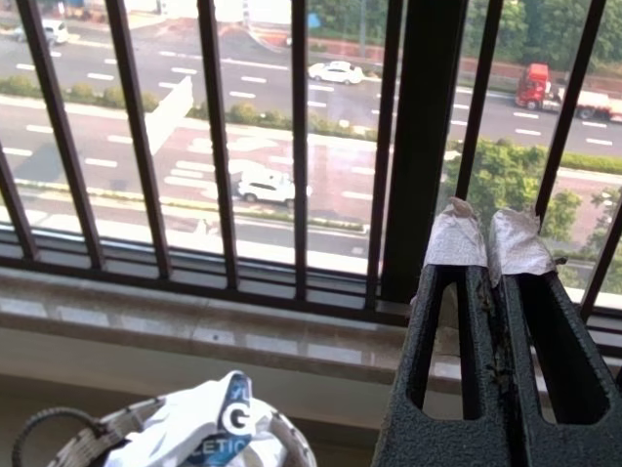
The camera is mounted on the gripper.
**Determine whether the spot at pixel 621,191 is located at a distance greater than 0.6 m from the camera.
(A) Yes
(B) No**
(A)

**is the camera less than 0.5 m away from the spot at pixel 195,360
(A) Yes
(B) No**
(B)

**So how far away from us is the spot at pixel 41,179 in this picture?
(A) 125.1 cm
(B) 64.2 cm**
(A)

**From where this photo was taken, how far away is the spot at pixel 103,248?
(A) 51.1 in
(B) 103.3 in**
(A)

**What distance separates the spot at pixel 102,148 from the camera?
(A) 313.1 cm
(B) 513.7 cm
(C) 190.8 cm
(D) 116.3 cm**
(D)

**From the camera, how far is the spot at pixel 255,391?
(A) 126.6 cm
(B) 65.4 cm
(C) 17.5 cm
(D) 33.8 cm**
(A)

